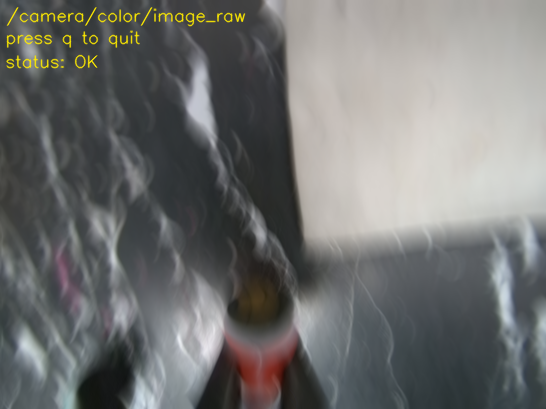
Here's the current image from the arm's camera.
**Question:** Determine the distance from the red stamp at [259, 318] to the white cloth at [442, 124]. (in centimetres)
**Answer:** Around 9.9 centimetres

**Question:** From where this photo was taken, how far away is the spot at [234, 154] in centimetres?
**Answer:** Around 9.8 centimetres

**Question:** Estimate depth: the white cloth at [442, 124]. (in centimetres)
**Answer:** Around 9.4 centimetres

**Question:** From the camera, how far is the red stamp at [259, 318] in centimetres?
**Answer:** Around 7.3 centimetres

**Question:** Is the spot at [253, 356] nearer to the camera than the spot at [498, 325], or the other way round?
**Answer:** The spot at [253, 356]

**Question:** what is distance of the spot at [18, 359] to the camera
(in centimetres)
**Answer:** Around 10.9 centimetres

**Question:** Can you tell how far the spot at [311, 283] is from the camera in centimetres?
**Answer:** Around 11.0 centimetres

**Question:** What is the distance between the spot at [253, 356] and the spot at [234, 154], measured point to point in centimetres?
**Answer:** Around 7.0 centimetres

